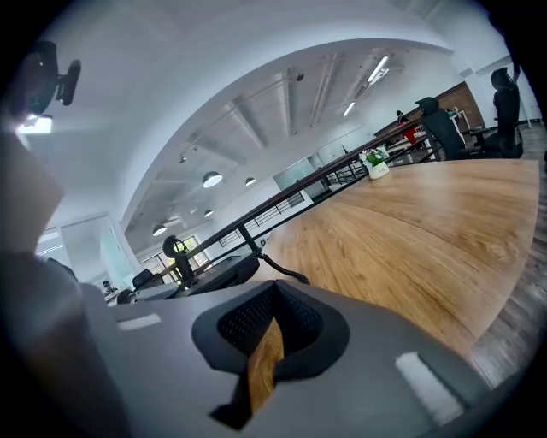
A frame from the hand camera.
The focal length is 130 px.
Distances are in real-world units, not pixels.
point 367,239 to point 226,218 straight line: 256.2 inches
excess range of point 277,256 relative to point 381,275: 13.2 inches
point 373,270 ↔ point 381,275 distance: 0.8 inches
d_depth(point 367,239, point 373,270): 3.4 inches
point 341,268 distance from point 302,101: 199.9 inches
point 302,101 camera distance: 133.5 inches
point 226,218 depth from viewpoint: 245.4 inches
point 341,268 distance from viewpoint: 10.5 inches
